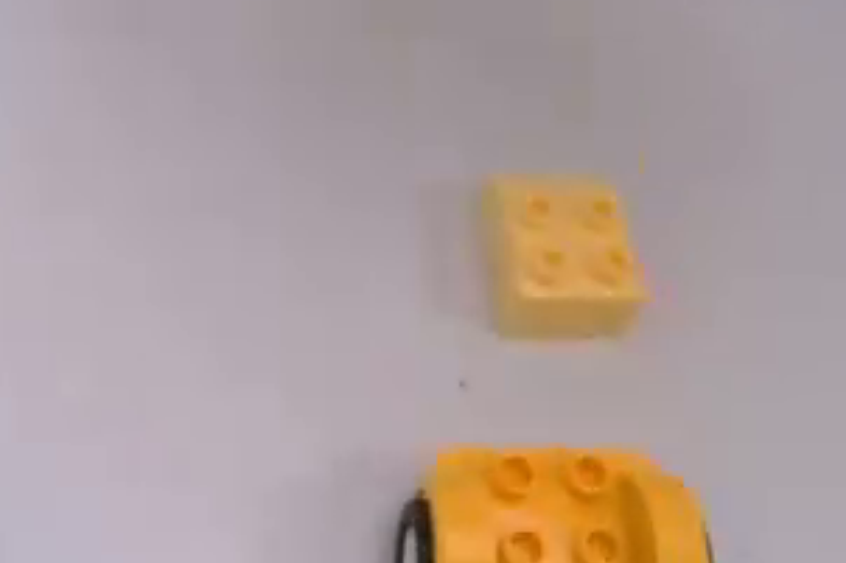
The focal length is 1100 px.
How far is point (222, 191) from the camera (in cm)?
28.4
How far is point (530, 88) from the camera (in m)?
0.335
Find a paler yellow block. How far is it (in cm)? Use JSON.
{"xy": [567, 278], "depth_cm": 26.9}
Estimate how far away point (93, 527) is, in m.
0.224
